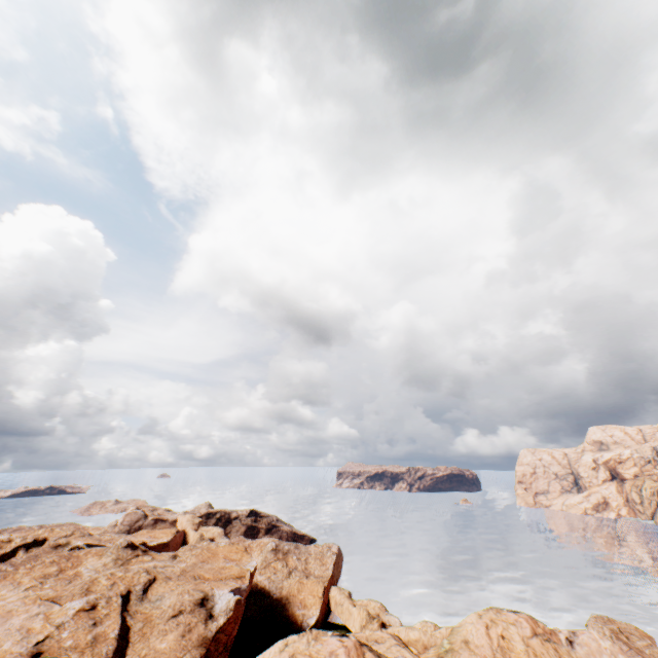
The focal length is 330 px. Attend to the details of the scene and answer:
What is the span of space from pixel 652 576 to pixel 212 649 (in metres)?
99.2

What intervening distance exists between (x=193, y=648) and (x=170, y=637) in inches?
115

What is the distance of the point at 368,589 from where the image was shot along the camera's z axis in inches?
2621

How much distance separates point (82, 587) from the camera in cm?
3712

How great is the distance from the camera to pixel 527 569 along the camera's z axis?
78.9m

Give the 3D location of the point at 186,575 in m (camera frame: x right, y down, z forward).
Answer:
(-19.11, 33.05, 44.16)

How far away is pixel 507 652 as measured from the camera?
108 ft

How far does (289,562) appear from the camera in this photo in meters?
63.9

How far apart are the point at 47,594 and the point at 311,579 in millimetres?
36962

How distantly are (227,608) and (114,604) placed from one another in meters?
11.9

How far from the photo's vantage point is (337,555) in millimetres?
65312

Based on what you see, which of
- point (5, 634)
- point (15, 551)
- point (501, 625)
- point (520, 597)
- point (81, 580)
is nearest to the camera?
point (5, 634)

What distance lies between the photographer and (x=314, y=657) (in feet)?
74.8

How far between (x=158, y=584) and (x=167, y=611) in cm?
594

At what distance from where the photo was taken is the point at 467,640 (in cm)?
3462

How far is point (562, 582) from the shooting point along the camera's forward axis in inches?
2803

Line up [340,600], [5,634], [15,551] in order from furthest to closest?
[15,551] > [340,600] > [5,634]

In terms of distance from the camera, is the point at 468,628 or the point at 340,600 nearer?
the point at 468,628

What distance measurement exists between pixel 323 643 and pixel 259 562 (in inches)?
1864

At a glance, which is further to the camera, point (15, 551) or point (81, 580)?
point (15, 551)

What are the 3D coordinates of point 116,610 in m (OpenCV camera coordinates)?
(-21.52, 28.50, 33.34)

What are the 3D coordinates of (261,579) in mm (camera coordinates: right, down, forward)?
(-12134, 45109, 59281)
